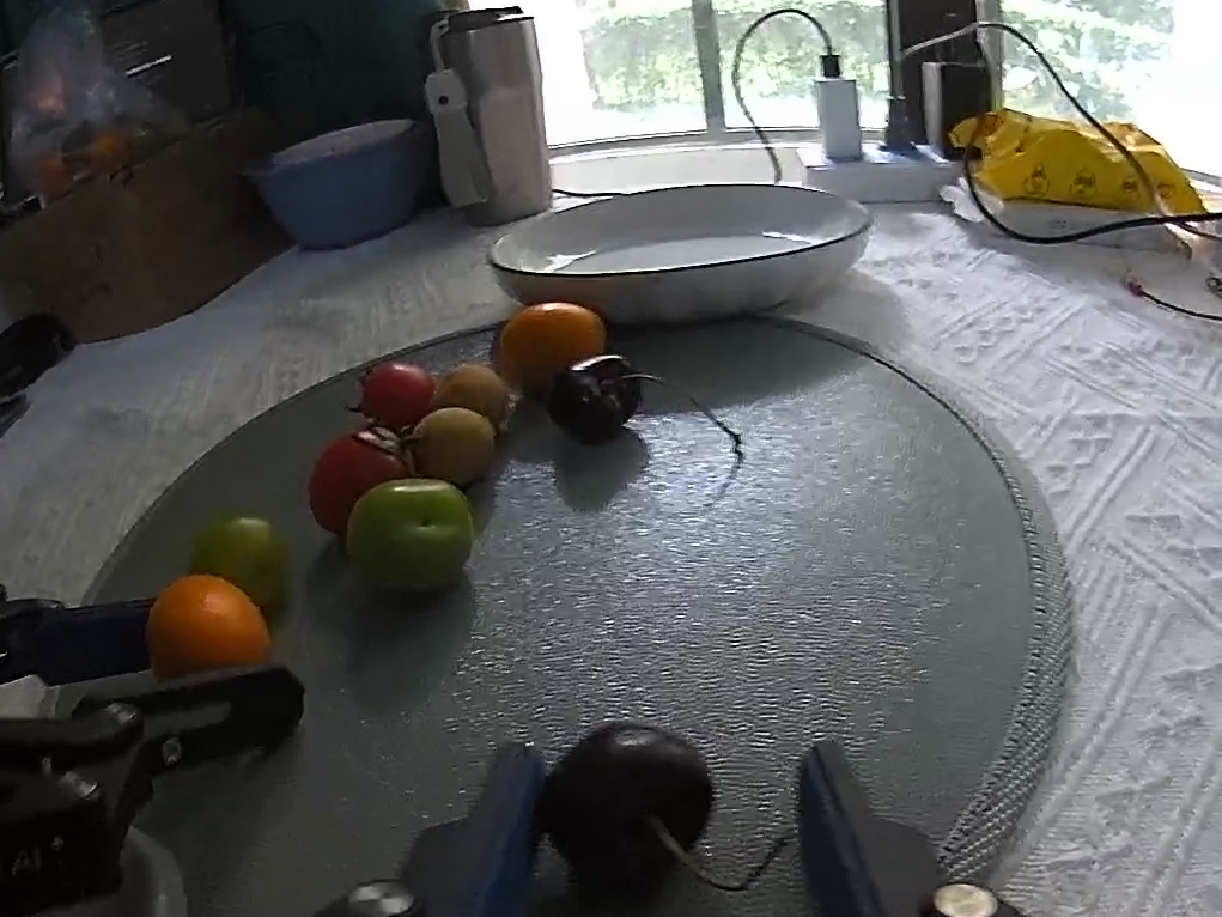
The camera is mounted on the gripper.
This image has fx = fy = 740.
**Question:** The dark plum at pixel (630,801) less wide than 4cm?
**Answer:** yes

